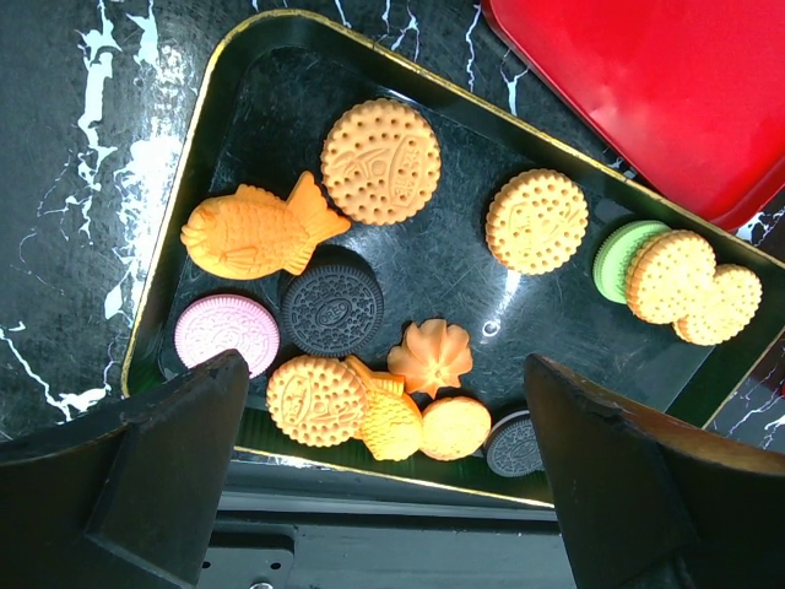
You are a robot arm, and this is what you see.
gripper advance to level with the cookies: 3.2 inches
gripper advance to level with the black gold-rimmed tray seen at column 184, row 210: 2.3 inches
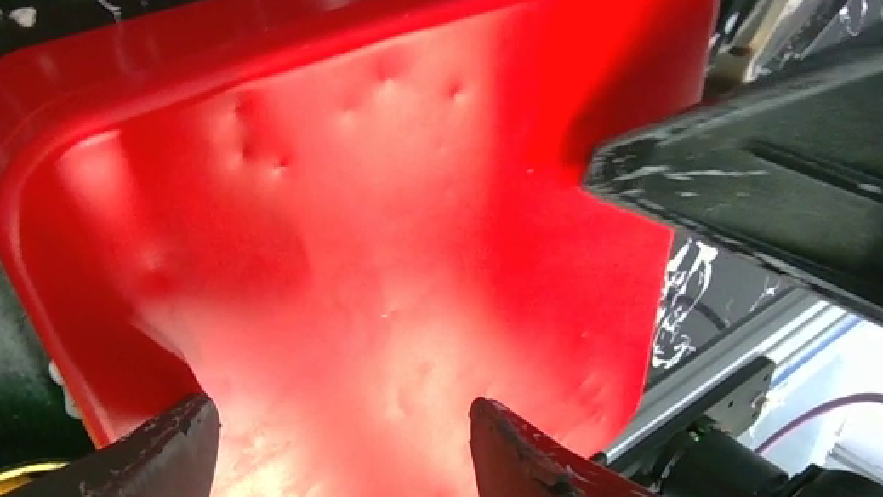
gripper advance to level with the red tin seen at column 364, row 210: 1.1 inches
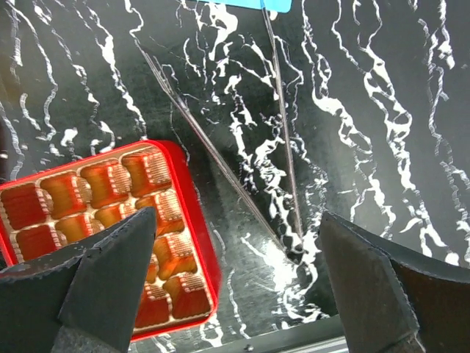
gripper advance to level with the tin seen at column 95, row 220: 3.5 inches
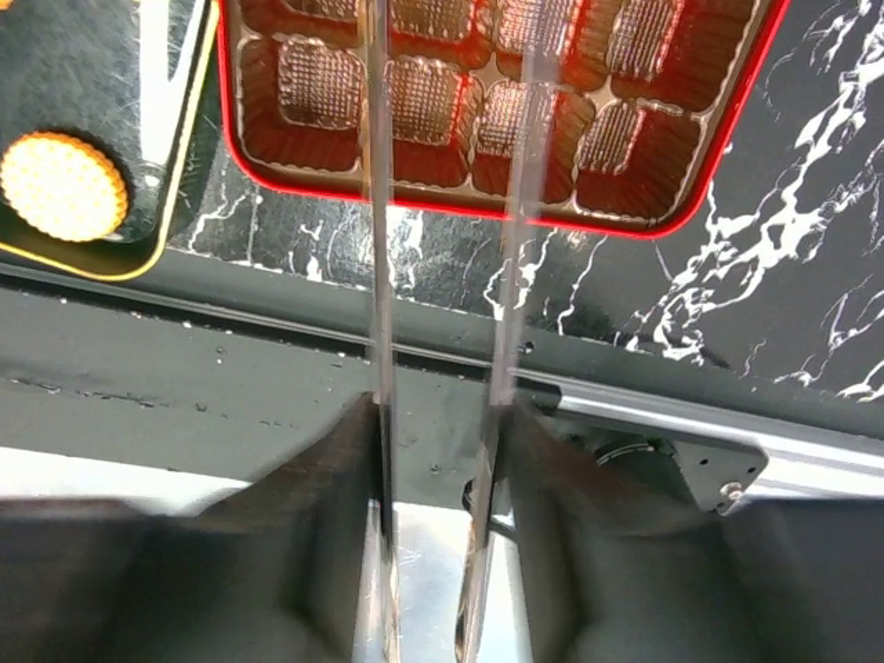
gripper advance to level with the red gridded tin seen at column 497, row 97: 5.9 inches
